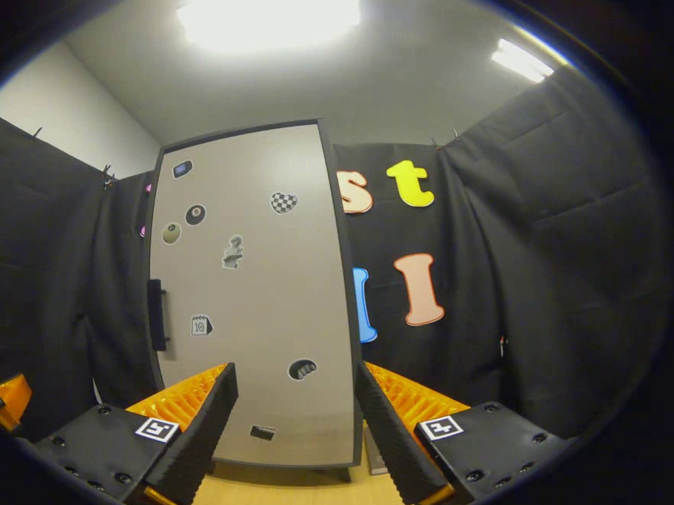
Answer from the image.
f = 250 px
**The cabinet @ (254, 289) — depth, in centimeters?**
About 36.8 cm from the camera.

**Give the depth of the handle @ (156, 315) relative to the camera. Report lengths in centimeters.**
It's 32.0 cm away.

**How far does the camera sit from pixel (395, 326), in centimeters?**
It's 95.2 cm away.

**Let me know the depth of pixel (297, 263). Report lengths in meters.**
It's roughly 0.382 m from the lens.

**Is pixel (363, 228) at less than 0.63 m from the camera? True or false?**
False.

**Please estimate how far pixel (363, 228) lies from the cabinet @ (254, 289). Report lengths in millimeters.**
My estimate is 773 mm.

